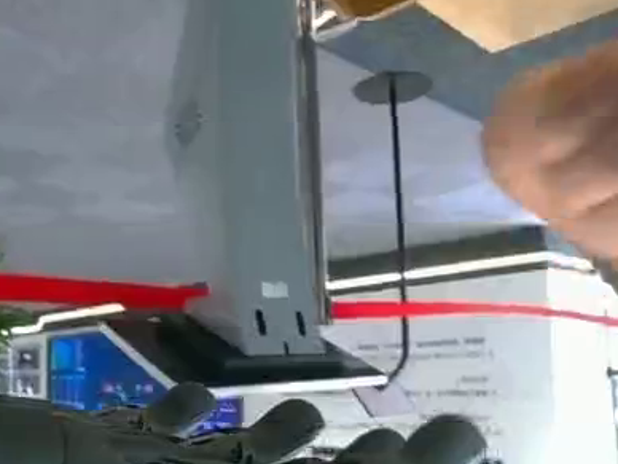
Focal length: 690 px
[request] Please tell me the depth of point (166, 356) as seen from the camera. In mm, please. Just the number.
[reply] 1161
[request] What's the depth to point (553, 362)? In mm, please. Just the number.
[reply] 4659
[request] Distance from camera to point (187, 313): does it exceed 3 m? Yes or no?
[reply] no
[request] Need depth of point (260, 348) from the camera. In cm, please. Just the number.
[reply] 121.8
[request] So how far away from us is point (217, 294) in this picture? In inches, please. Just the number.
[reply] 50.5
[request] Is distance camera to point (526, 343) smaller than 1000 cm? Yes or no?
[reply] yes
